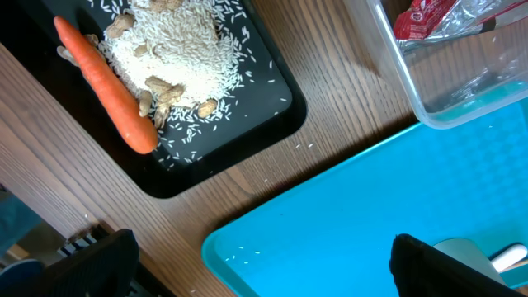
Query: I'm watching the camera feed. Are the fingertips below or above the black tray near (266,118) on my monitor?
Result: Below
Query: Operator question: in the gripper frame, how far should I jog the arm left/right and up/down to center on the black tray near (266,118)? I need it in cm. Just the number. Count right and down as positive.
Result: 0.2, 2.2
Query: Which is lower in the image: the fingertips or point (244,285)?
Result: Point (244,285)
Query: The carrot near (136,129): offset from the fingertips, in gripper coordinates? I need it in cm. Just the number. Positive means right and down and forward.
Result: -12.3, 2.3, 16.7
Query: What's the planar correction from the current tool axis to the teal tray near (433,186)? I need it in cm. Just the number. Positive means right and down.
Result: 19.8, 10.4
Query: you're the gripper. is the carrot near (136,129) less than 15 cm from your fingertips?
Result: No
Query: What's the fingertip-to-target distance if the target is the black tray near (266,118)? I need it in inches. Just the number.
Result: 7.7
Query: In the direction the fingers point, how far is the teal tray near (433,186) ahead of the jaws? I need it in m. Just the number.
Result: 0.190
